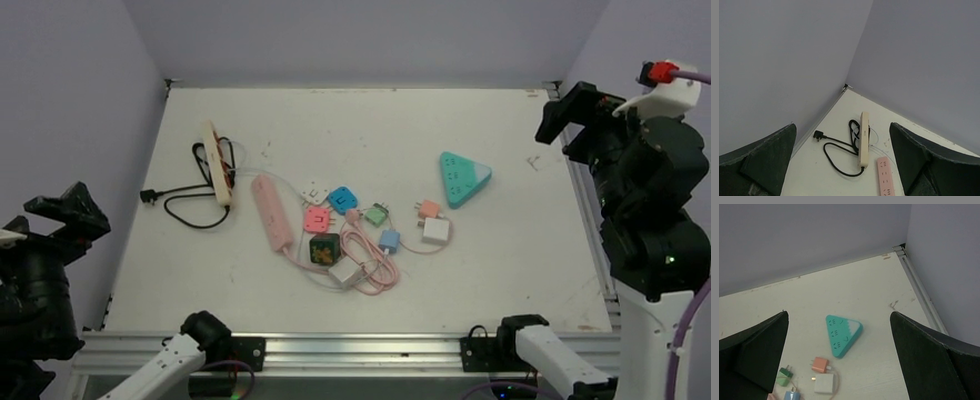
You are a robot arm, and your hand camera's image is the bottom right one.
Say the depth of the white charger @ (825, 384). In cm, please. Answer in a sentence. The white charger @ (825, 384) is at a depth of 51.8 cm.
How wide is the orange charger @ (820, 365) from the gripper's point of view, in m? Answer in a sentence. The span of the orange charger @ (820, 365) from edge to edge is 0.047 m.
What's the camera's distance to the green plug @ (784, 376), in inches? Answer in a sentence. The green plug @ (784, 376) is at a depth of 21.9 in.
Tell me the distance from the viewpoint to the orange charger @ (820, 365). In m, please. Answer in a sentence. The orange charger @ (820, 365) lies at roughly 0.553 m from the camera.
